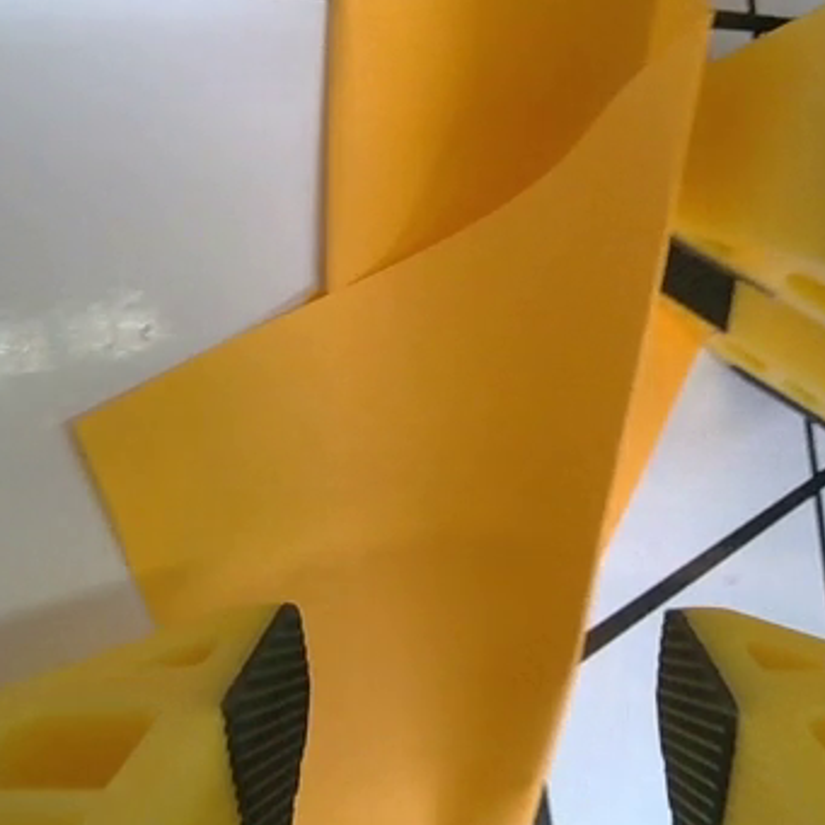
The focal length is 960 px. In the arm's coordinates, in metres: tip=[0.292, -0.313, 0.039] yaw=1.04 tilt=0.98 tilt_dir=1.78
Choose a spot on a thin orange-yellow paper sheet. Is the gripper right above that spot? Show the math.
Thin orange-yellow paper sheet: pixel (402, 463)
Going straight down, the gripper lands at: (324, 615)
Gap right in the image ~ 0.008 m
Gap up in the image ~ 0.018 m
Image right, in the arm's axes = (cos(yaw), sin(yaw)) = (cos(1.04), sin(1.04)) = (0.506, 0.862)
Image up, in the arm's axes = (-sin(yaw), cos(yaw)) = (-0.862, 0.506)
Move = gap right * image right + gap up * image up = 0.008 * (0.506, 0.862) + 0.018 * (-0.862, 0.506) = (-0.011, 0.016) m
Goal = tip + move = (0.292, -0.313) + (-0.011, 0.016) = (0.281, -0.297) m
Distance to move = sqrt((-0.011)**2 + 0.016**2) = 0.019 m
Lined up (within 0.02 m)? 0.019 < 0.02, so yes
